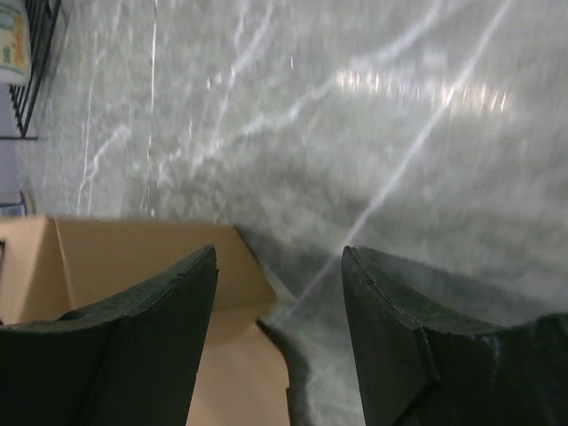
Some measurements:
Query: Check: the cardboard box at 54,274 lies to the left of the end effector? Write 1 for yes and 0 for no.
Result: 1
